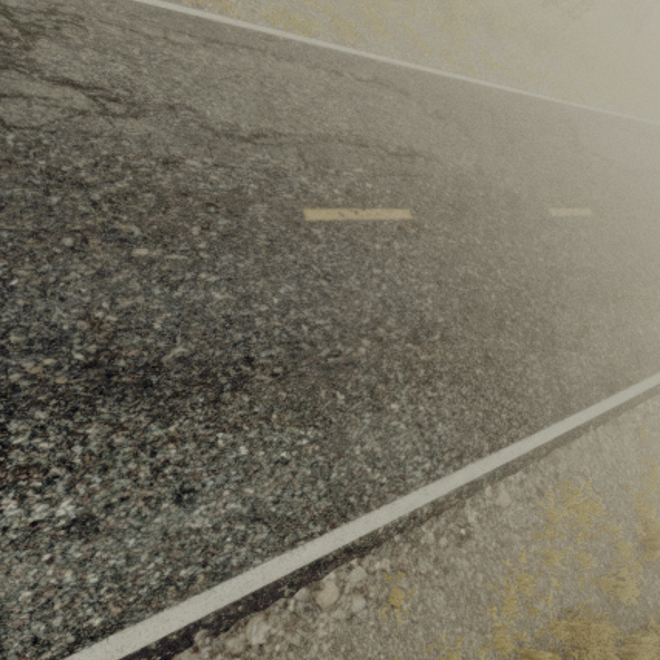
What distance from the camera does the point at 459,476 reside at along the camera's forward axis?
6.11m

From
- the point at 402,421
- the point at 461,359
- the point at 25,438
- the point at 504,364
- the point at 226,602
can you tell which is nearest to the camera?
the point at 25,438

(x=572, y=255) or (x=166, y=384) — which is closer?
(x=166, y=384)

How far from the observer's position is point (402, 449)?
5.75 meters

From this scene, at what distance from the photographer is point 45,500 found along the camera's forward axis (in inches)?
144

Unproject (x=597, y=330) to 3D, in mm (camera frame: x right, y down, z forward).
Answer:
(4748, -26, 9216)

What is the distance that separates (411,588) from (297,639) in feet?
4.63

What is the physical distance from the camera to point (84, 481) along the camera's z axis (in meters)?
3.83

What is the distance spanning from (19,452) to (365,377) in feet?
11.6

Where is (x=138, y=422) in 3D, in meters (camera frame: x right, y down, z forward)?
(-1.67, 0.79, 4.21)

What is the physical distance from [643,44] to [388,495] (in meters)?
24.1

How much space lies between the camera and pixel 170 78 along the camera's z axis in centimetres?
604

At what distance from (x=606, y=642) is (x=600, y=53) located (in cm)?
1908

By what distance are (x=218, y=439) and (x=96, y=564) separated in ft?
4.46

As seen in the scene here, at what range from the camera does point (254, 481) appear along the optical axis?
462 cm

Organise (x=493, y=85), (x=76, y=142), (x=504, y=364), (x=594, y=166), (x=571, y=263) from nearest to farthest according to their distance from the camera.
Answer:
(x=76, y=142) < (x=504, y=364) < (x=571, y=263) < (x=493, y=85) < (x=594, y=166)

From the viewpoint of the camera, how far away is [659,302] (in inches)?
439

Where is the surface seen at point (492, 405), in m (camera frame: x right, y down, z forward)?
(2.16, 1.00, 6.88)

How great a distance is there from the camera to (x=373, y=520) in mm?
5220

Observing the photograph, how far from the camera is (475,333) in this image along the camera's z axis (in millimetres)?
7250

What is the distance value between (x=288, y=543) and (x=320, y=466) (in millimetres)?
795

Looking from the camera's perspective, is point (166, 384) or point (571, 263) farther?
point (571, 263)

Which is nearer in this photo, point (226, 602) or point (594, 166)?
point (226, 602)
